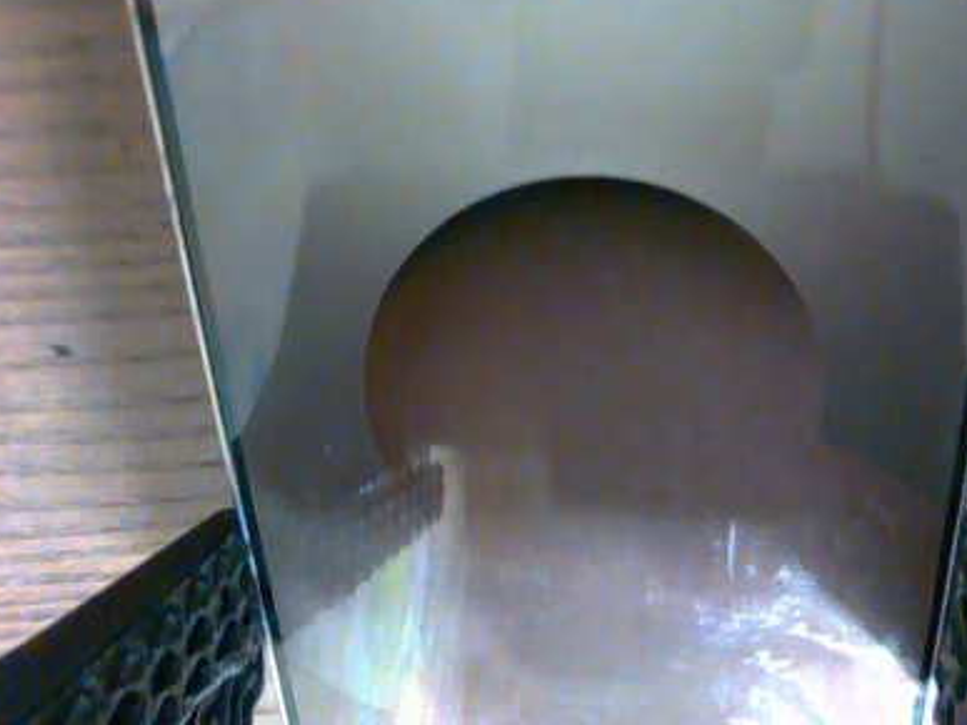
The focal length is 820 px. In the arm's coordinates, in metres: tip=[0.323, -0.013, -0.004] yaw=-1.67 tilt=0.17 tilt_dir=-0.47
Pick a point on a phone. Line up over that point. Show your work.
Phone: pixel (590, 78)
Spot straight below the gripper: (598, 562)
Error right in the image: about -0.001 m
Error up in the image: about 0.055 m
Image right, in the arm's axes = (cos(yaw), sin(yaw)) = (cos(-1.67), sin(-1.67)) = (-0.099, -0.995)
Image up, in the arm's axes = (-sin(yaw), cos(yaw)) = (0.995, -0.099)
Move = error right * image right + error up * image up = -0.001 * (-0.099, -0.995) + 0.055 * (0.995, -0.099) = (0.055, -0.004) m
Goal = tip + move = (0.323, -0.013) + (0.055, -0.004) = (0.378, -0.017) m
Distance to move = sqrt(0.055^2 + (-0.004)^2) = 0.055 m
Already lined up (within 0.02 m)? 0.055 >= 0.02, so no
